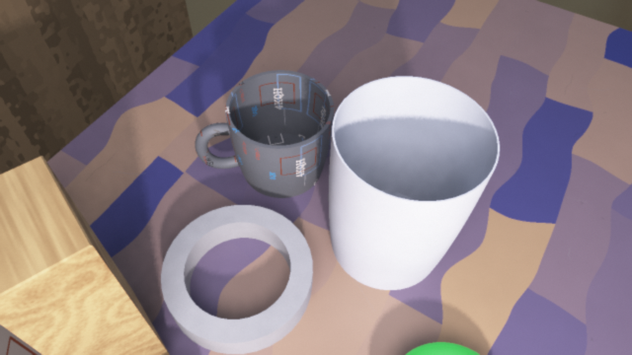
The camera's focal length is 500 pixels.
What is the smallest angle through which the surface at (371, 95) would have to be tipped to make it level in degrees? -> 90 deg.
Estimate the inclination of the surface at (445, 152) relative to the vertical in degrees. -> 2 deg.
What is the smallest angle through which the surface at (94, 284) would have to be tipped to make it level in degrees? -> 90 deg.
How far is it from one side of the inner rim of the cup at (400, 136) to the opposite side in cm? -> 9.7 cm.
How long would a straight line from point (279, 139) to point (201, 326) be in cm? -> 18.7 cm.
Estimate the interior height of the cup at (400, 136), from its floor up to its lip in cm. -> 12.3 cm.
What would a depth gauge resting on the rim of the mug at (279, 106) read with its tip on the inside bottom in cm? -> 6.9 cm.
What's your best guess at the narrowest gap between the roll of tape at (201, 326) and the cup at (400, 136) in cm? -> 1.9 cm.
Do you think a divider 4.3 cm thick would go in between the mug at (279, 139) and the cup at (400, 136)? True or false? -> False.
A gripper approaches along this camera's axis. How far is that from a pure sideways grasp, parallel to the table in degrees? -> 54 deg.
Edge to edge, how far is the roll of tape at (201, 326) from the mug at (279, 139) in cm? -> 2.2 cm.
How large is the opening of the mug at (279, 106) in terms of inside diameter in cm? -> 7.8 cm.
